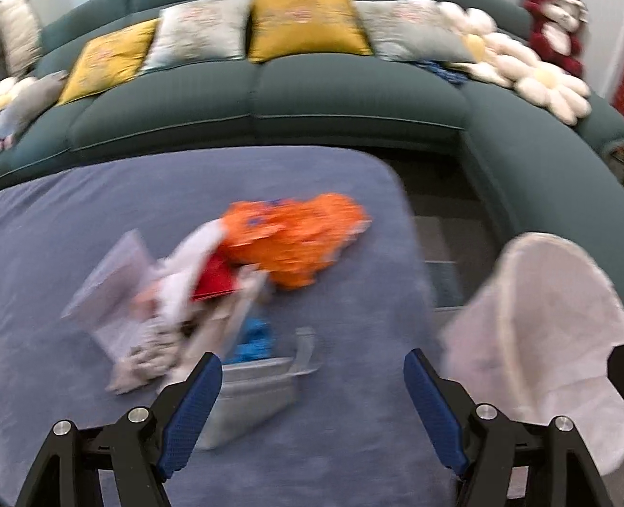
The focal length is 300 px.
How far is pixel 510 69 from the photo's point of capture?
91.3 cm

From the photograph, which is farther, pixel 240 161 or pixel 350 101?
pixel 350 101

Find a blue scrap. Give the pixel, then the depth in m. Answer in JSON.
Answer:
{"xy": [255, 342], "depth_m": 0.237}

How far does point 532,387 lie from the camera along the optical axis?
1.004 ft

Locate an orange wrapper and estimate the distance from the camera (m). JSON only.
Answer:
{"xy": [296, 236], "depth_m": 0.282}

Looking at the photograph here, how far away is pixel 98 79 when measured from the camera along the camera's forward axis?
0.823m

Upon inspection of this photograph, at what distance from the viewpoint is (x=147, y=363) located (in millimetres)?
218

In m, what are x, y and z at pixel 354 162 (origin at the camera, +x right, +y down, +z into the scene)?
(0.065, -0.142, 0.441)

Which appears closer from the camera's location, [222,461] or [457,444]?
[457,444]

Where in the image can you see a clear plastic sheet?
[113, 284]

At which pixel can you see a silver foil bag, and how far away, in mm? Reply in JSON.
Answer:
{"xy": [253, 404], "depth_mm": 203}

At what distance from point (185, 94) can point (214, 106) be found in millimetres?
117

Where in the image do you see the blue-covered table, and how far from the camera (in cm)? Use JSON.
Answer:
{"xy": [310, 490], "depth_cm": 18.2}

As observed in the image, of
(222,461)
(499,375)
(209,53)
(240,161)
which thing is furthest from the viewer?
(209,53)

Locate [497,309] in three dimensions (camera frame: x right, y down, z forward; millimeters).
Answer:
(139, 40, 187)

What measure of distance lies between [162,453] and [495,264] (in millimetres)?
1060

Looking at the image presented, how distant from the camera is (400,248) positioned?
339 mm

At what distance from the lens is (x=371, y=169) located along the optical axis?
43.2 centimetres

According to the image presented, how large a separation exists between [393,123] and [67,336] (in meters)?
0.941

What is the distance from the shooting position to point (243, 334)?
0.793ft

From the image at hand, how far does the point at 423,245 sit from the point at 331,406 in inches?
31.04

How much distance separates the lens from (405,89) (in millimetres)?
798
